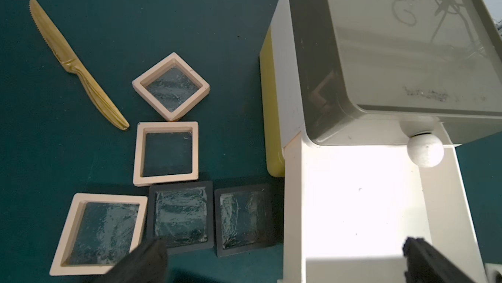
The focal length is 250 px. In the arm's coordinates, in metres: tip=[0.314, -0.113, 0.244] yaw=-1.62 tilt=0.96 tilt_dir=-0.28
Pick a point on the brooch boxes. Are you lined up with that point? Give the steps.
Brooch boxes: pixel (166, 148)
Spot straight below the gripper: (227, 248)
Offset right in the image ≈ -0.085 m
Offset up in the image ≈ 0.107 m
Image right, in the arm's axes = (cos(yaw), sin(yaw)) = (cos(-1.62), sin(-1.62)) = (-0.049, -0.999)
Image up, in the arm's axes = (-sin(yaw), cos(yaw)) = (0.999, -0.049)
Move = offset right × image right + offset up × image up = -0.085 × (-0.049, -0.999) + 0.107 × (0.999, -0.049) = (0.111, 0.080) m
Goal = tip + move = (0.314, -0.113) + (0.111, 0.080) = (0.425, -0.033) m
Length of the move = √(0.111² + 0.080²) = 0.137 m
Lined up (within 0.02 m)? 0.137 ≥ 0.02, so no
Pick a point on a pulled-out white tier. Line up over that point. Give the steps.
Pulled-out white tier: pixel (356, 206)
Spot straight below the gripper: (227, 248)
Offset right in the image ≈ 0.134 m
Offset up in the image ≈ 0.040 m
Image right, in the arm's axes = (cos(yaw), sin(yaw)) = (cos(-1.62), sin(-1.62)) = (-0.049, -0.999)
Image up, in the arm's axes = (-sin(yaw), cos(yaw)) = (0.999, -0.049)
Move = offset right × image right + offset up × image up = 0.134 × (-0.049, -0.999) + 0.040 × (0.999, -0.049) = (0.033, -0.136) m
Goal = tip + move = (0.314, -0.113) + (0.033, -0.136) = (0.347, -0.249) m
Length of the move = √(0.033² + (-0.136)²) = 0.140 m
Already lined up (within 0.02 m)? 0.140 ≥ 0.02, so no
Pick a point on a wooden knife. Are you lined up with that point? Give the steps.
Wooden knife: pixel (75, 63)
Spot straight below the gripper: (227, 248)
Offset right in the image ≈ -0.210 m
Offset up in the image ≈ 0.199 m
Image right, in the arm's axes = (cos(yaw), sin(yaw)) = (cos(-1.62), sin(-1.62)) = (-0.049, -0.999)
Image up, in the arm's axes = (-sin(yaw), cos(yaw)) = (0.999, -0.049)
Move = offset right × image right + offset up × image up = -0.210 × (-0.049, -0.999) + 0.199 × (0.999, -0.049) = (0.209, 0.200) m
Goal = tip + move = (0.314, -0.113) + (0.209, 0.200) = (0.523, 0.087) m
Length of the move = √(0.209² + 0.200²) = 0.289 m
Lined up (within 0.02 m)? 0.289 ≥ 0.02, so no
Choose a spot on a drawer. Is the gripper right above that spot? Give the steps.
Drawer: pixel (406, 24)
Spot straight below the gripper: (227, 248)
Offset right in the image ≈ 0.120 m
Offset up in the image ≈ 0.167 m
Image right, in the arm's axes = (cos(yaw), sin(yaw)) = (cos(-1.62), sin(-1.62)) = (-0.049, -0.999)
Image up, in the arm's axes = (-sin(yaw), cos(yaw)) = (0.999, -0.049)
Move = offset right × image right + offset up × image up = 0.120 × (-0.049, -0.999) + 0.167 × (0.999, -0.049) = (0.161, -0.128) m
Goal = tip + move = (0.314, -0.113) + (0.161, -0.128) = (0.475, -0.241) m
Length of the move = √(0.161² + (-0.128)²) = 0.206 m
Lined up (within 0.02 m)? 0.206 ≥ 0.02, so no
